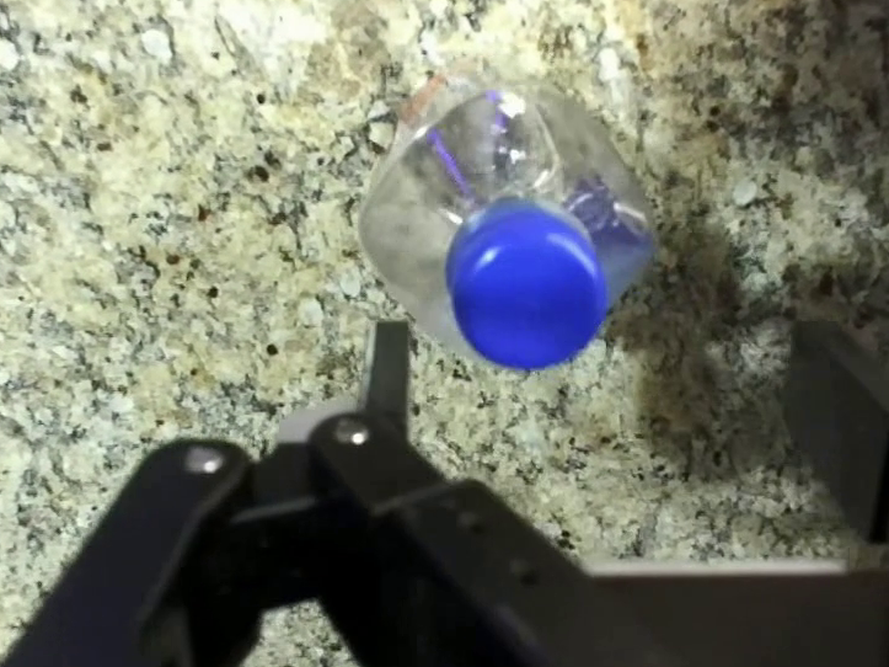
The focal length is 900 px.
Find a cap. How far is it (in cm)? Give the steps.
Pixel: (526, 287)
Opposite edges: (452, 302), (601, 265)
Size in pixels = √((601 - 452)² + (302 - 265)²) = 154 px
Real size ≈ 2.9 cm
Distance = focal length × real size / size in pixels = 900 × 2.9 / 154 = 16.9 cm
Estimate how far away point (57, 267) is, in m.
0.354
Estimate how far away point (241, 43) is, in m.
0.329
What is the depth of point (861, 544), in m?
0.403
